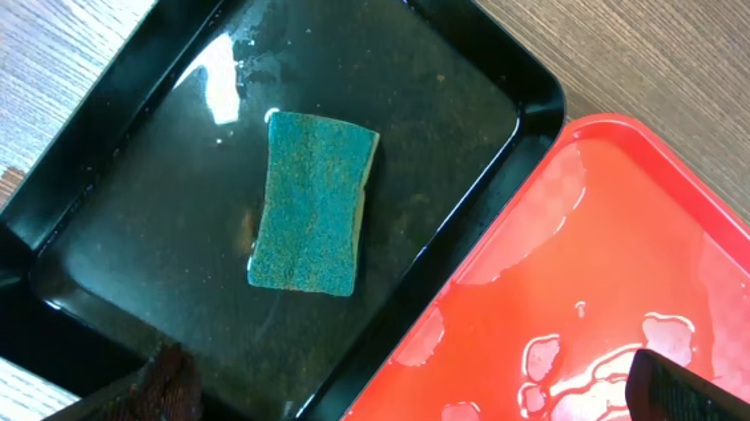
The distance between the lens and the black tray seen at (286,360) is 260 mm.
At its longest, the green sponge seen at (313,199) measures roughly 92 mm.
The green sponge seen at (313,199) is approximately 50 mm in width.
